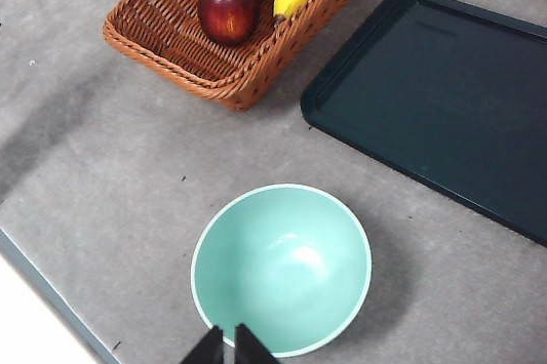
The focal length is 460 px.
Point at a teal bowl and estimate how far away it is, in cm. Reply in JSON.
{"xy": [280, 266], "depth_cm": 35.7}
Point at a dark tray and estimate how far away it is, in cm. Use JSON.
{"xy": [444, 97], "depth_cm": 37.3}
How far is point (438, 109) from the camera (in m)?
0.37
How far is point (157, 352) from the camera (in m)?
0.36
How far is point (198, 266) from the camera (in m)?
0.32
